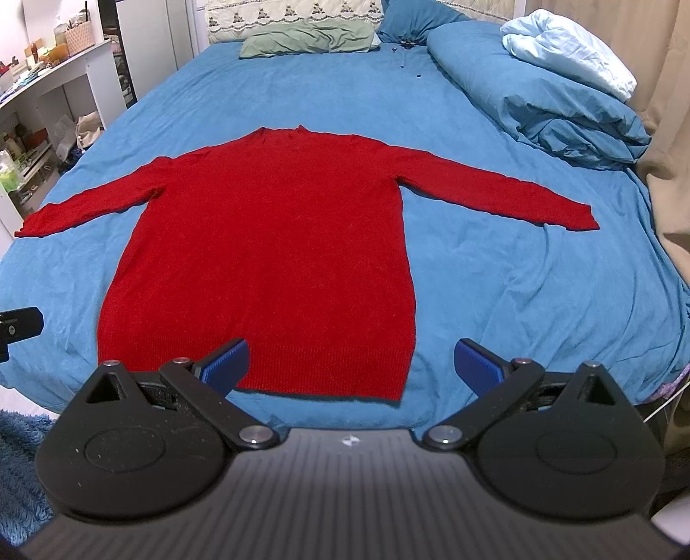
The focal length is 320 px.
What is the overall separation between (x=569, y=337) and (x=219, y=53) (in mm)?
1732

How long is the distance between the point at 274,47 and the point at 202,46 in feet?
2.632

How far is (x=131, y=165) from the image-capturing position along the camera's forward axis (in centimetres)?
61.5

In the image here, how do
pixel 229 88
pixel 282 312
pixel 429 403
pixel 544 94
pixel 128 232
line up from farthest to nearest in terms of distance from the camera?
1. pixel 229 88
2. pixel 544 94
3. pixel 128 232
4. pixel 282 312
5. pixel 429 403

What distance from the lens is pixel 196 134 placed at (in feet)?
2.279

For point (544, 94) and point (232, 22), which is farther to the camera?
point (232, 22)

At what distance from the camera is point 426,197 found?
1.716 feet

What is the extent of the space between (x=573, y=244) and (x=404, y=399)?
393 millimetres

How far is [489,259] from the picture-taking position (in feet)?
1.429

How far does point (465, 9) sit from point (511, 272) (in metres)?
1.598

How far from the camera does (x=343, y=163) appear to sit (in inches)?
22.72

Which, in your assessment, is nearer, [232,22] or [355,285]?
[355,285]

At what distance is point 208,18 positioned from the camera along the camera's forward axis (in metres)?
1.271

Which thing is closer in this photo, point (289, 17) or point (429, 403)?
point (429, 403)

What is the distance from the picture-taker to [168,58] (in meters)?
1.277

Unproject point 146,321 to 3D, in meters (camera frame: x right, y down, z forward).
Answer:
(-0.272, 0.066, 0.364)

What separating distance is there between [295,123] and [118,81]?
3.082 ft

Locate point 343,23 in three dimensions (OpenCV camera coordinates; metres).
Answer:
(-0.025, -1.141, 1.147)

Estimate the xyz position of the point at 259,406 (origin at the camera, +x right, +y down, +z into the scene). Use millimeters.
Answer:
(-95, 143, 310)

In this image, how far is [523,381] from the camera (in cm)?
7.5

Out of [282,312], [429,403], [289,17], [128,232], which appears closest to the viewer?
[429,403]

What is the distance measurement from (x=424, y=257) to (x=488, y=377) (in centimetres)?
35.3

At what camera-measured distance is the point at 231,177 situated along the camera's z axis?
21.88 inches
